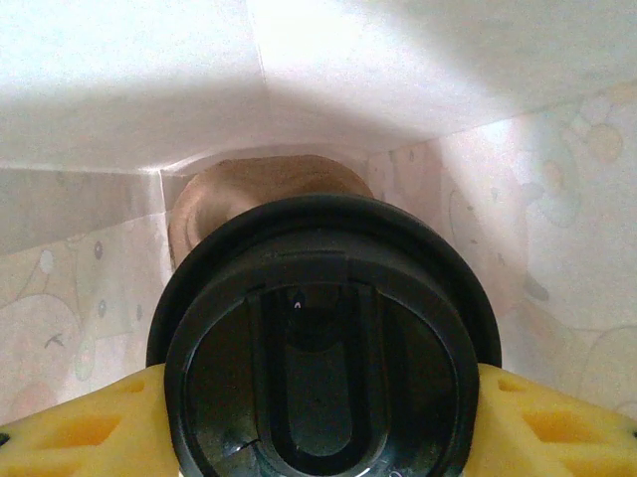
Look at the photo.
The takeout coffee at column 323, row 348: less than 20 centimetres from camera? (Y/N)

Y

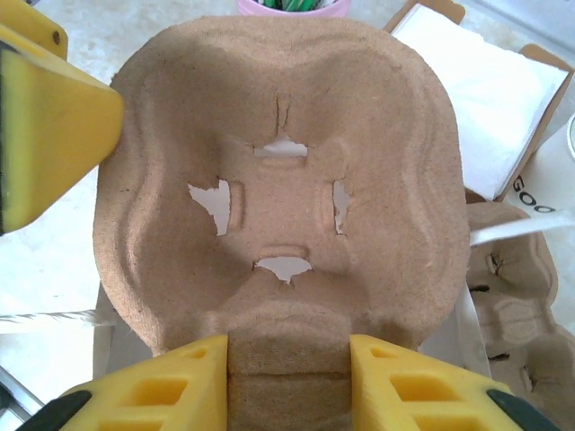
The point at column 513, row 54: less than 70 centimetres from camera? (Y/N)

Y

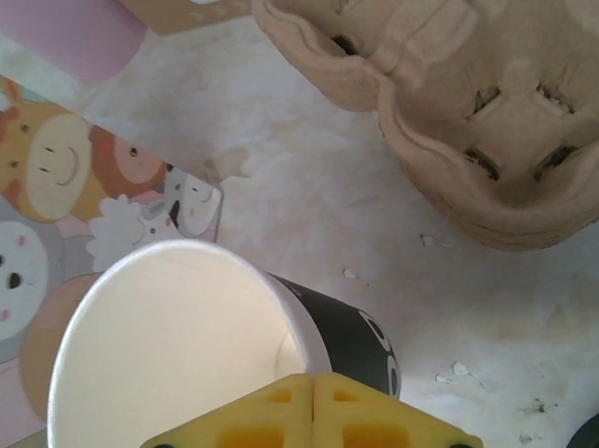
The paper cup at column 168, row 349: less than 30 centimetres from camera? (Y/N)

Y

